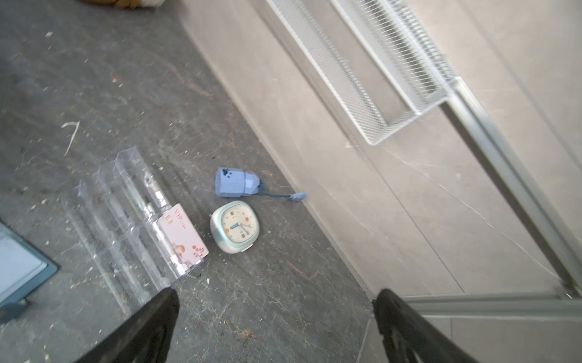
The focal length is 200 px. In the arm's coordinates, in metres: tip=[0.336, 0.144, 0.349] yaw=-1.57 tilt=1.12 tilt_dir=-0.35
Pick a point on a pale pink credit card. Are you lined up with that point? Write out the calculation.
Pale pink credit card: at (174, 223)
Spot straight below the gripper: (154, 310)
Offset right in the image ≈ -0.015 m (measured in the arm's xy plane; from this camera angle, the point appears right of the landing spot)
Offset up in the image ≈ 0.106 m
Image right, in the arm's axes = (cos(yaw), sin(yaw)) = (cos(-1.57), sin(-1.57)) = (0.001, -1.000)
Image up, in the arm's axes = (-sin(yaw), cos(yaw)) = (1.000, 0.001)
Move = offset right × image right + offset up × image up = -0.015 × (0.001, -1.000) + 0.106 × (1.000, 0.001) = (0.106, 0.015) m
New position = tip + move = (0.336, 0.144) + (0.106, 0.015) = (0.442, 0.159) m
Distance to move = √(0.106² + 0.015²) = 0.107 m
Lined up (within 0.02 m)? 0.107 ≥ 0.02, so no
